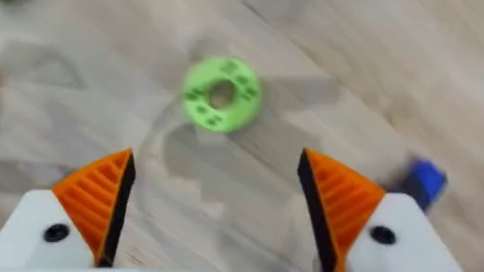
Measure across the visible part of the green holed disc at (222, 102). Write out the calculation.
Real size ~ 8.5 cm
Edge pixels: (222, 58), (222, 132)
Size in pixels = 132 - 58 = 74 px
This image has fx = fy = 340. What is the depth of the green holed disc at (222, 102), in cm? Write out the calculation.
Depth = focal length * real size / size in pixels = 340 * 8.5 / 74 = 39.1 cm
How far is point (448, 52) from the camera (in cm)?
41.6
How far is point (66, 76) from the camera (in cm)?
41.2
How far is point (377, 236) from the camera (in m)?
0.106
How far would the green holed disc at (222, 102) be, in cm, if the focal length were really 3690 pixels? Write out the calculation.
Depth = focal length * real size / size in pixels = 3690 * 8.5 / 74 = 423.9 cm
